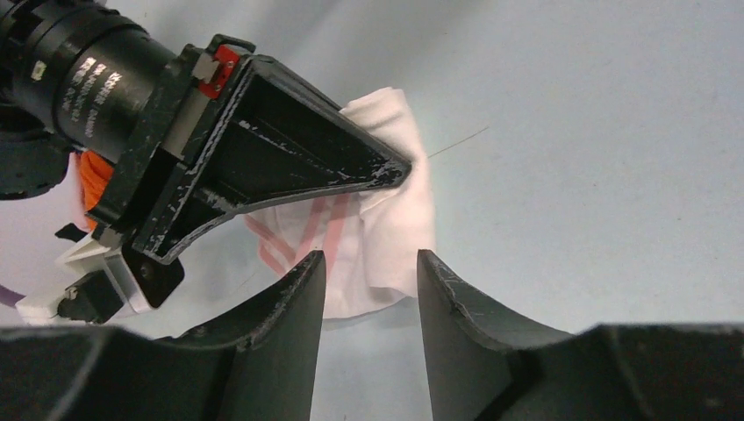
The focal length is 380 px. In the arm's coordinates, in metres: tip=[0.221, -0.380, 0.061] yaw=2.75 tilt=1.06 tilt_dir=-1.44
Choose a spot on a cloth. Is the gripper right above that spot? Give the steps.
Cloth: at (370, 227)
Going straight down, the gripper lands at: (437, 248)
Offset right in the picture ≈ -0.024 m
Offset up in the picture ≈ 0.011 m
Picture right, in the arm's axes = (cos(yaw), sin(yaw)) = (cos(2.75), sin(2.75)) = (-0.924, 0.382)
Picture up, in the arm's axes = (-sin(yaw), cos(yaw)) = (-0.382, -0.924)
Move = offset right * picture right + offset up * picture up = -0.024 * (-0.924, 0.382) + 0.011 * (-0.382, -0.924) = (0.018, -0.019) m
Goal = tip + move = (0.221, -0.380) + (0.018, -0.019) = (0.239, -0.399) m
Distance to move = sqrt(0.018^2 + (-0.019)^2) = 0.026 m
Lined up (within 0.02 m)? 0.026 >= 0.02, so no
